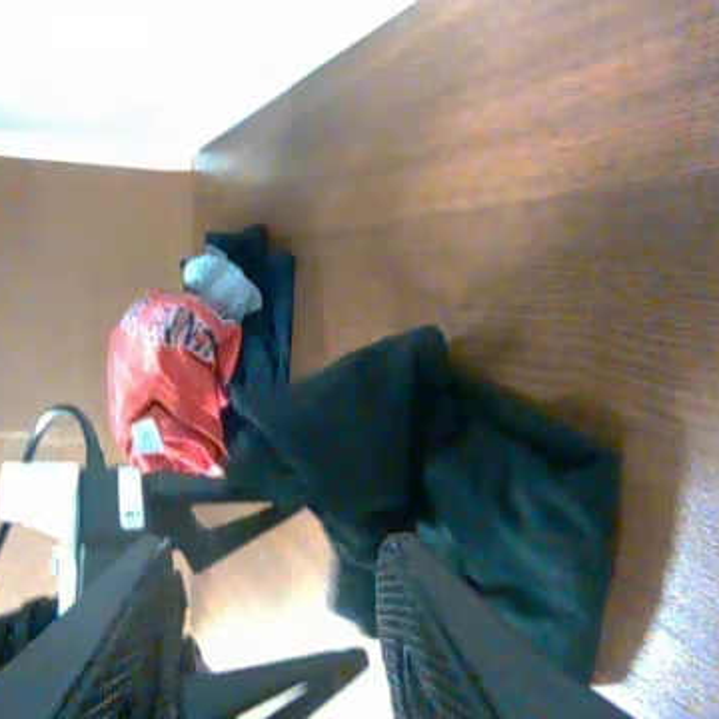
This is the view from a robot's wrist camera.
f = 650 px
<question>Going 60 cm along the direction the fingers point: short of the dark cloth at pixel [396, 442] still?</question>
<answer>No</answer>
<question>lateral delta fingertips to the dark cloth at pixel [396, 442]</question>
<answer>6.1 cm right</answer>
